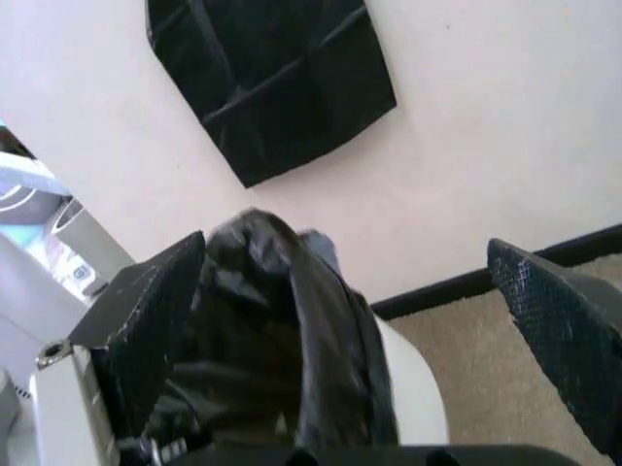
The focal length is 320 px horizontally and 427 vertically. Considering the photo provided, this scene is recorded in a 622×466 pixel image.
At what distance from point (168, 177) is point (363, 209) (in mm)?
400

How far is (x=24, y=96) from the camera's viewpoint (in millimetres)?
588

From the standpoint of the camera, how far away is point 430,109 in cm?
49.4

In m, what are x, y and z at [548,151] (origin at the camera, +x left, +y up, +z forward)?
(-0.398, 0.100, 0.503)

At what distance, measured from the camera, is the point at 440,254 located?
0.659 metres

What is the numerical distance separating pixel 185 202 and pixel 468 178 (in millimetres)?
562

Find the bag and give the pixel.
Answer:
(282, 330)

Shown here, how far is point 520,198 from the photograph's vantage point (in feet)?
1.828

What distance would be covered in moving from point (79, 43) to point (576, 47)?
2.464 feet

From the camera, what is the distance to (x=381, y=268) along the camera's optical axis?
2.314 ft

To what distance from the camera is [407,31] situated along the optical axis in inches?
17.27

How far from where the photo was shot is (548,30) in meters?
0.414

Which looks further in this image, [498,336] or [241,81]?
[498,336]

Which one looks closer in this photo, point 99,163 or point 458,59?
point 458,59

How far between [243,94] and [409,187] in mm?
318

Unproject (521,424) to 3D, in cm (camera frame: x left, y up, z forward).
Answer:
(-37.4, -24.7, 53.1)

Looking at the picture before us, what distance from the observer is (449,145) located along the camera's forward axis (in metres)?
0.522
